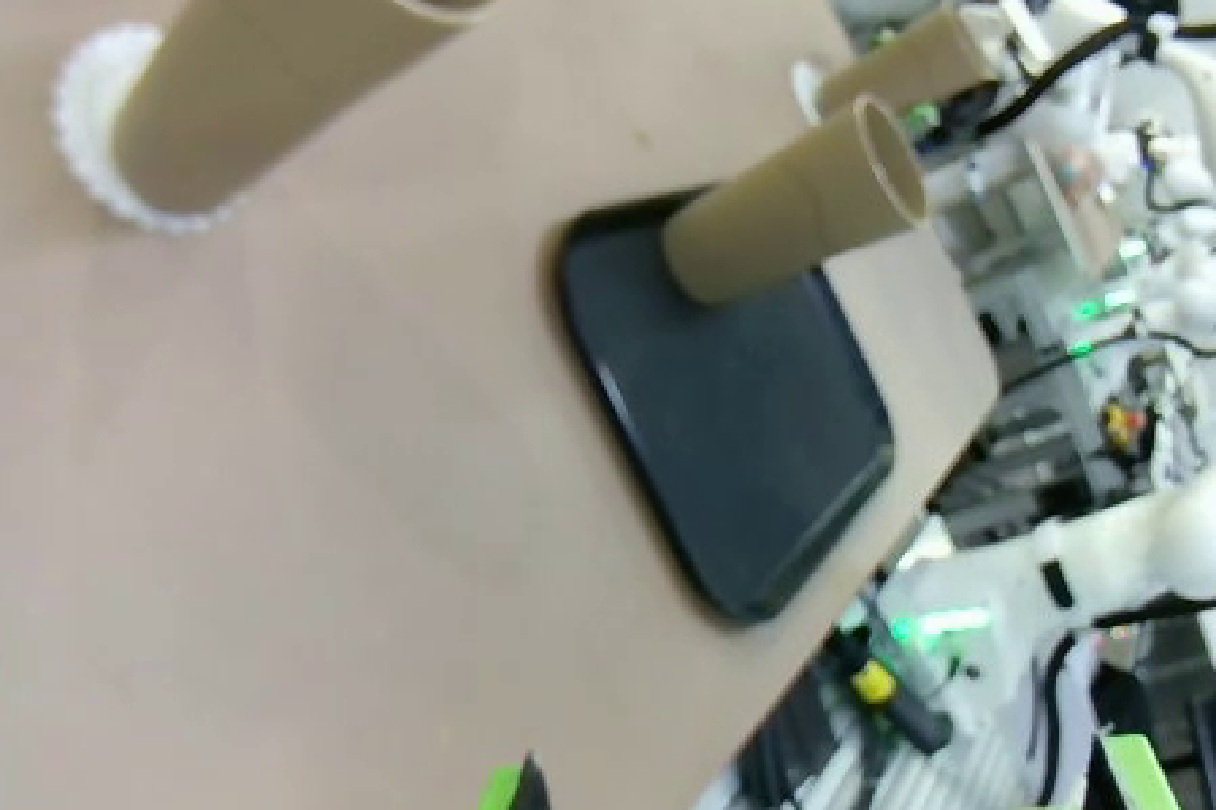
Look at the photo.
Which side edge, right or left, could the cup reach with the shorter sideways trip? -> Right
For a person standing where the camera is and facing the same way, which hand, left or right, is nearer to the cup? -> Right
